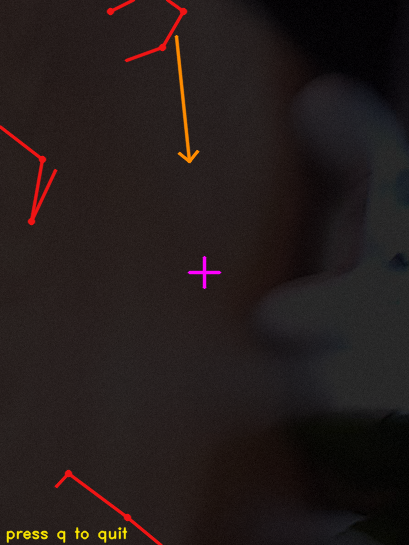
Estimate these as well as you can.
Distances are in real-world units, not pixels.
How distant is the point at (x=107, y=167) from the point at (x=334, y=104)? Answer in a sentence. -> Measured in 3D, the distance from the point at (x=334, y=104) to the point at (x=107, y=167) is 0.167m.
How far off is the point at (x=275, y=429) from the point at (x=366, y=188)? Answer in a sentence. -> The straight-line distance between the point at (x=366, y=188) and the point at (x=275, y=429) is 0.138m.
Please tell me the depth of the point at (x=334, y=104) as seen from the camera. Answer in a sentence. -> The point at (x=334, y=104) lies at roughly 0.477m from the camera.
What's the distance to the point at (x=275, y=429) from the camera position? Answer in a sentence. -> The z-distance from the camera to the point at (x=275, y=429) is 0.446m.
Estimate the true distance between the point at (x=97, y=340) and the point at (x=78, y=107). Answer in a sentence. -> Going straight from the point at (x=97, y=340) to the point at (x=78, y=107) covers 0.099m.
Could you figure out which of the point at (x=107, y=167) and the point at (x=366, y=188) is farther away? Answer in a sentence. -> In this photo, of the point at (x=107, y=167) and the point at (x=366, y=188), the more distant one is the point at (x=366, y=188).
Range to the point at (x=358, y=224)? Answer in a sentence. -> Measured from the camera, the point at (x=358, y=224) is 0.455m away.
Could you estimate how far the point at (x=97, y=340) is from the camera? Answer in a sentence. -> In camera coordinates, the point at (x=97, y=340) has a depth of 0.347m.
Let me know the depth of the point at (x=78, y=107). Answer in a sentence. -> The distance between the lens and the point at (x=78, y=107) is 0.354m.
